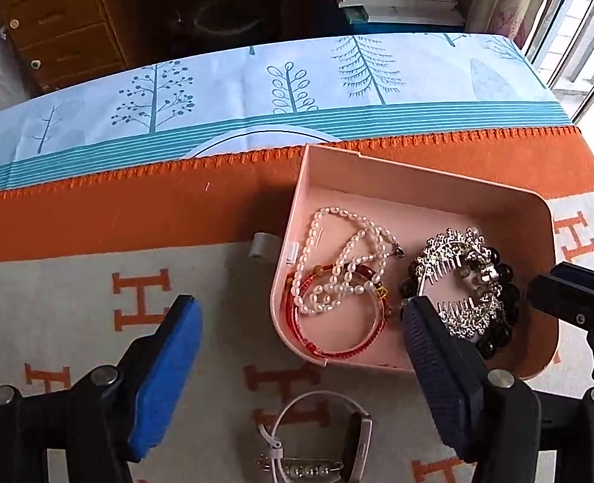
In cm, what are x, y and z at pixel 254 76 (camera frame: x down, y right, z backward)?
(-15.6, -4.1, -33.0)

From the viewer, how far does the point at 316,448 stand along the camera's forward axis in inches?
8.07

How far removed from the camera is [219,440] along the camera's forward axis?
0.206m

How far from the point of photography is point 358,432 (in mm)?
189

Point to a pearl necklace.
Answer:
(341, 253)

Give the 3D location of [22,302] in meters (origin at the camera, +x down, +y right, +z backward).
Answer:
(0.054, -0.219, -0.238)

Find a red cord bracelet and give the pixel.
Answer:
[337, 343]

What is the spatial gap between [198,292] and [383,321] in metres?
0.123

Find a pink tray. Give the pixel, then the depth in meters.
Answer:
[428,177], 0.233 meters

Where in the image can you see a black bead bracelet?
(501, 319)

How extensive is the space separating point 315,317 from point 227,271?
2.64 inches

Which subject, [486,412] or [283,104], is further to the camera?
[283,104]

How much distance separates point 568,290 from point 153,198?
280 mm

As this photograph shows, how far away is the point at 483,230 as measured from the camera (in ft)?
0.846

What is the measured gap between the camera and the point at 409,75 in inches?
13.03

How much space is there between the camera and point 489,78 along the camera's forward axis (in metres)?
0.334

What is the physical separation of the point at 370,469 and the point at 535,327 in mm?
139

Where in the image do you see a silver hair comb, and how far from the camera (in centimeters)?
(464, 271), 24.0 centimeters

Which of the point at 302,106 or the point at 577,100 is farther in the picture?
the point at 577,100

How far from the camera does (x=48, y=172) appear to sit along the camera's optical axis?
0.290 m

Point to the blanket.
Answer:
(69, 331)

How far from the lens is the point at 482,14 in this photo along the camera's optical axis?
1.803 ft

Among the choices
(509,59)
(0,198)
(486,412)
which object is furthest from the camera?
(509,59)
